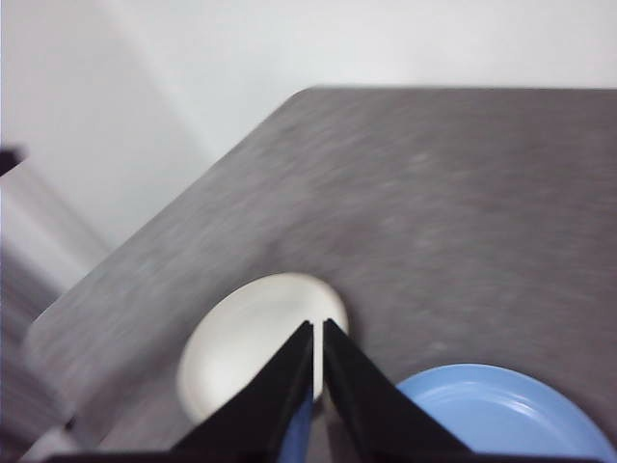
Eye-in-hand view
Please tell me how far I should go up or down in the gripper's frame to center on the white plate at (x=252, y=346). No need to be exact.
down 24 centimetres
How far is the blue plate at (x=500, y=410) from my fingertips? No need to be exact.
32 centimetres
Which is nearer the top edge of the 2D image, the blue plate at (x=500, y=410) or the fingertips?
the fingertips
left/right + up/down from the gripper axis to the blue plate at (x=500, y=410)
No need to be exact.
right 16 centimetres and down 20 centimetres
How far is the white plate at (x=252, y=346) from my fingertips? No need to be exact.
42 centimetres
